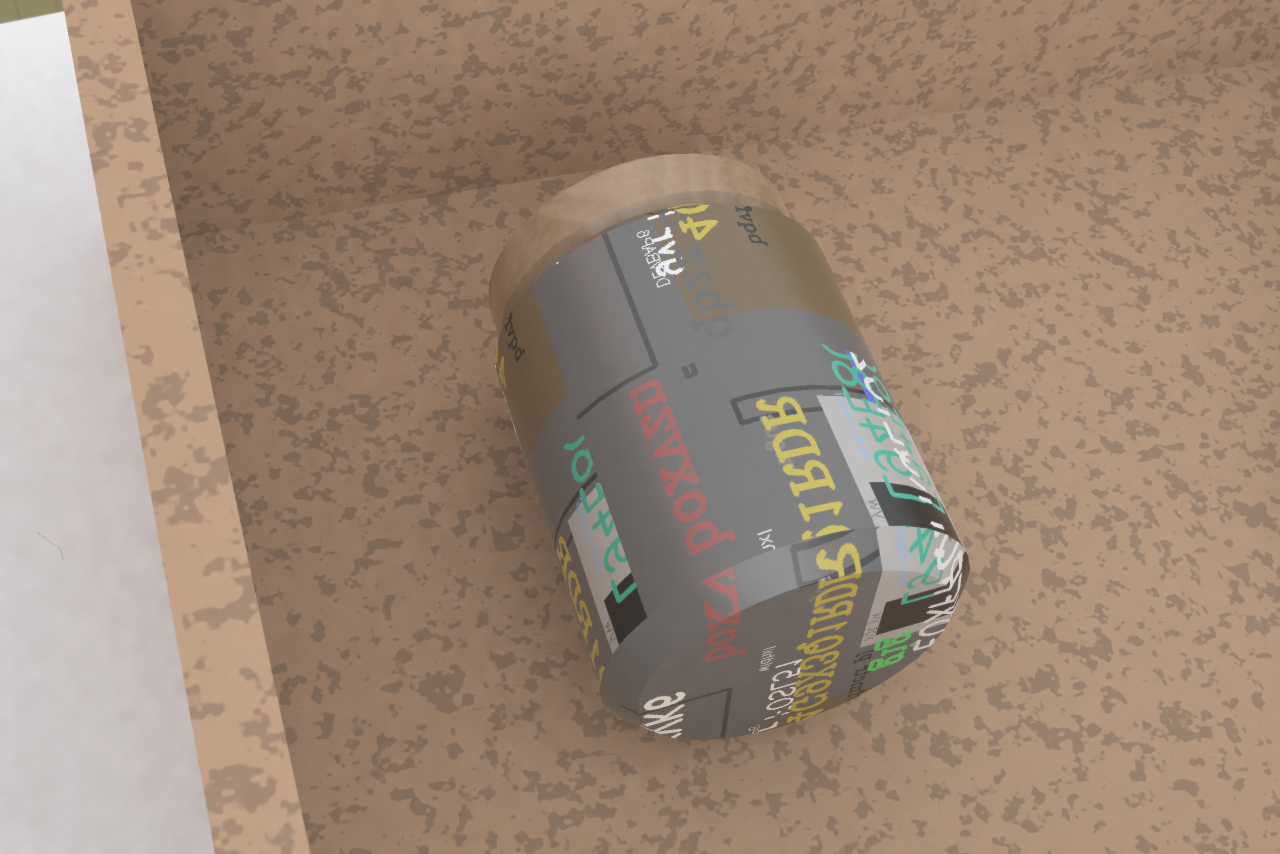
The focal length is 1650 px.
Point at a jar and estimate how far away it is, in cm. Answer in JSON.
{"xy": [715, 452], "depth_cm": 31.2}
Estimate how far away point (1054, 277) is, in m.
0.449
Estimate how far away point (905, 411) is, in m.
0.418
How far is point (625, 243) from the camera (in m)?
0.340
